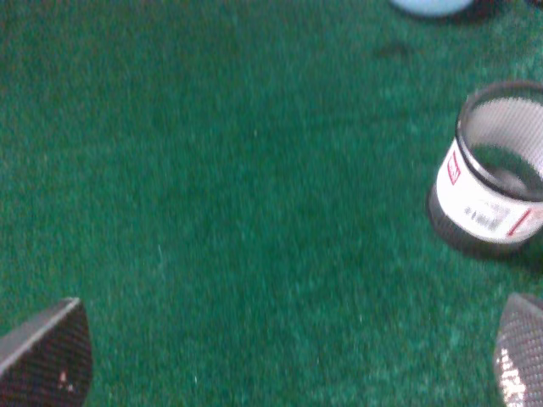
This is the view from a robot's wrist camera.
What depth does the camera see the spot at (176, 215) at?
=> 40.8 cm
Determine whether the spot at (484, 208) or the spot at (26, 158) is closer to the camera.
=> the spot at (484, 208)
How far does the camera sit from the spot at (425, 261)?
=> 38.4 cm
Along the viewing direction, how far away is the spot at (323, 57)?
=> 48.7 cm
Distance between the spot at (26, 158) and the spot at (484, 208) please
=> 36.1 cm
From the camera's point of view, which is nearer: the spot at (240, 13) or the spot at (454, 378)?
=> the spot at (454, 378)
